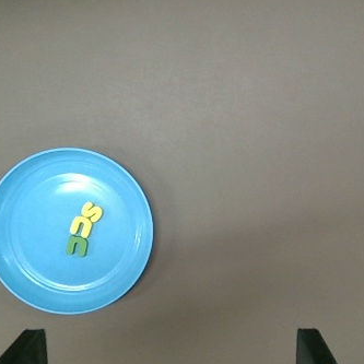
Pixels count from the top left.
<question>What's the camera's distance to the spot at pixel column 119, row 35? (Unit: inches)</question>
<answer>Somewhere near 20.6 in.</answer>
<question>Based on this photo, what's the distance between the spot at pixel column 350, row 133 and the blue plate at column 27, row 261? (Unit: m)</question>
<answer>About 0.430 m, straight-line.</answer>
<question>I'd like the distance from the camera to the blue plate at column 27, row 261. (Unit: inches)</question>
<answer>Looks like 20.5 in.</answer>
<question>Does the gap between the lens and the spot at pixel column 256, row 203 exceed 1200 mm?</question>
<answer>No.</answer>
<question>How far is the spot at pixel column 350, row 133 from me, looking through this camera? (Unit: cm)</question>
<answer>Somewhere near 52.9 cm.</answer>
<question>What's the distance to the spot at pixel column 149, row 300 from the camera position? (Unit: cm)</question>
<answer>Maybe 53.3 cm.</answer>
